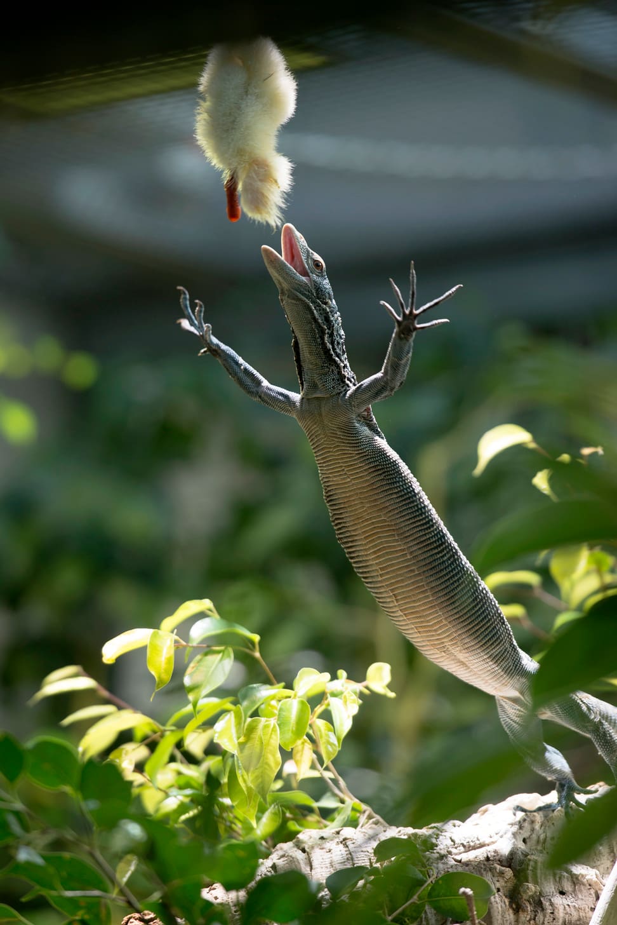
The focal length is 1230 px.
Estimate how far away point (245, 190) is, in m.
0.597
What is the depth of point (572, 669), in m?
0.412
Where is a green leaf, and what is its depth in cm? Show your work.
Location: (261, 754)
Endpoints: (259, 716), (262, 799)
Size in the image = sqrt((262 - 259)^2 + (799 - 716)^2) = 83 px
True size ≈ 4.1 cm
Depth = focal length * true size / size in the image = 1230 * 4.1 / 83 = 60.8 cm
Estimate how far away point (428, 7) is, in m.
0.774
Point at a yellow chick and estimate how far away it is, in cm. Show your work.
Location: (247, 125)
Endpoints: (241, 46), (258, 221)
Size in the image = sqrt((258 - 241)^2 + (221 - 46)^2) = 176 px
True size ≈ 8.5 cm
Depth = focal length * true size / size in the image = 1230 * 8.5 / 176 = 59.4 cm
